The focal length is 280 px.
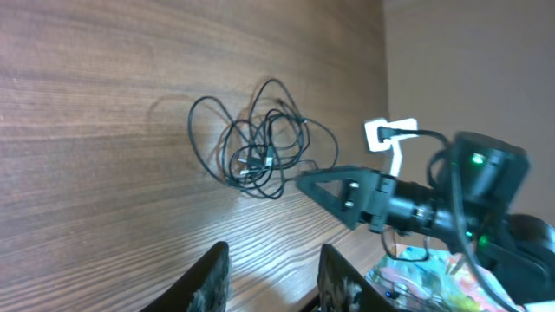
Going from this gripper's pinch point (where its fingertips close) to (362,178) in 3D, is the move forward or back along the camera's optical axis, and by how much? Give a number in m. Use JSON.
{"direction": "forward", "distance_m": 0.193}

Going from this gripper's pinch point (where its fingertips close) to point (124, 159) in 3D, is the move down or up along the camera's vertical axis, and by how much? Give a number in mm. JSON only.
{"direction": "up", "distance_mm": 31}

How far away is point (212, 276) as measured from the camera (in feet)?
0.229

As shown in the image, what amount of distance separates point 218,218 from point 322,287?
324mm

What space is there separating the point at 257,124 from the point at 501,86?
2.219ft

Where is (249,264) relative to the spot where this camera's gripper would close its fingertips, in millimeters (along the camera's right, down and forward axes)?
(-44, 134, 342)

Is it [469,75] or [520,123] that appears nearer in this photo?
[520,123]

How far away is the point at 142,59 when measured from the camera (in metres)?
0.317

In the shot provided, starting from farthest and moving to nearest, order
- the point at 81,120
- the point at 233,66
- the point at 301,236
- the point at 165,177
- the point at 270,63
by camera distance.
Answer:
the point at 301,236 → the point at 270,63 → the point at 233,66 → the point at 165,177 → the point at 81,120

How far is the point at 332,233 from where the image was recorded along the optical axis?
628mm

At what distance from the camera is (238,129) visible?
0.424m

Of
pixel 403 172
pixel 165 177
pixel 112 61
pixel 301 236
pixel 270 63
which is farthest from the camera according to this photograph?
pixel 403 172

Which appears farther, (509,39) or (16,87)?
(509,39)

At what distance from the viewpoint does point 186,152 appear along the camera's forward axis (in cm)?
35.7

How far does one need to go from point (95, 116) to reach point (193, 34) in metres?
0.165

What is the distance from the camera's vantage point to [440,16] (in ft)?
2.587

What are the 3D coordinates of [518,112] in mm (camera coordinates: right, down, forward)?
(606, -113, 701)

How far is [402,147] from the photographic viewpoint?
0.888 m

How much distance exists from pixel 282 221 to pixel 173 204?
21.4 cm

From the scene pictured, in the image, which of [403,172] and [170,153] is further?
[403,172]

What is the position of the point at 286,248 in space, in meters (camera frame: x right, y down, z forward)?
(0.015, 0.164, 0.506)

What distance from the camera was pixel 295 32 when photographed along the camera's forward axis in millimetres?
532

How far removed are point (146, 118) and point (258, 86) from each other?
19.5cm

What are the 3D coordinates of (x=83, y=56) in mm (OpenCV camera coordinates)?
(-191, -98, 273)

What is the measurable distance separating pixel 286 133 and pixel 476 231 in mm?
314

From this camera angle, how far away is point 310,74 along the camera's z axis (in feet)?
1.857

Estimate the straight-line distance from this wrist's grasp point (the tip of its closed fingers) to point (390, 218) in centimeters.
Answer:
25.4
